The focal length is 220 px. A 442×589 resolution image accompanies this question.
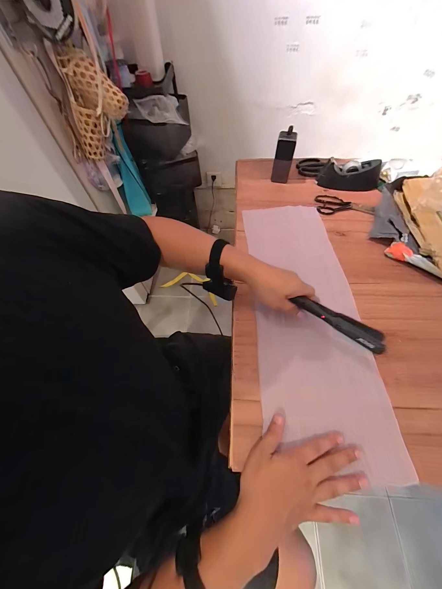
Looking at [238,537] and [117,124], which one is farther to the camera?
[117,124]

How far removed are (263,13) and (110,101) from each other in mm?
684

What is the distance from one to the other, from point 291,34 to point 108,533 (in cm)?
148.8

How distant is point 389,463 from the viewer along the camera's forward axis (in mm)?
337

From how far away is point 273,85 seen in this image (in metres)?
0.996

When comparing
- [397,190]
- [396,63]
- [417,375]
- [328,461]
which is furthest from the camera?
[396,63]

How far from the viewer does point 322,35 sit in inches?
32.69

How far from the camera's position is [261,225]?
2.042ft

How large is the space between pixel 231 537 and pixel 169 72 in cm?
131.9

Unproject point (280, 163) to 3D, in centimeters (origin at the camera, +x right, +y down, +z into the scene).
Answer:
(18.1, -40.0, 68.2)

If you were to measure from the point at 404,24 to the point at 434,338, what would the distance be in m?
1.131

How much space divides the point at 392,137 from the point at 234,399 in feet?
4.693

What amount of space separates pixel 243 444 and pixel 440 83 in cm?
149.3

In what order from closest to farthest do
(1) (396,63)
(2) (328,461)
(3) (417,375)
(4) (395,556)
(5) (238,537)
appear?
(5) (238,537) < (2) (328,461) < (3) (417,375) < (4) (395,556) < (1) (396,63)

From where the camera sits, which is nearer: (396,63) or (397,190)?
(397,190)

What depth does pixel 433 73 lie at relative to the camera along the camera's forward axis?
88.9cm

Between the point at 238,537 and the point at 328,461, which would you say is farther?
the point at 328,461

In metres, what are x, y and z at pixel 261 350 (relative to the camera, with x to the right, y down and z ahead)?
(0.081, 0.111, 0.441)

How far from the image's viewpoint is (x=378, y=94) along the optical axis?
3.140ft

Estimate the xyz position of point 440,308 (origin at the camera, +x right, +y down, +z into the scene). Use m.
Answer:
(0.469, 0.030, 0.477)

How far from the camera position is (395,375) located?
0.406m

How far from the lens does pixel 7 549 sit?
0.955 feet

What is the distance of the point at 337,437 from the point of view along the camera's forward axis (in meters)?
0.349
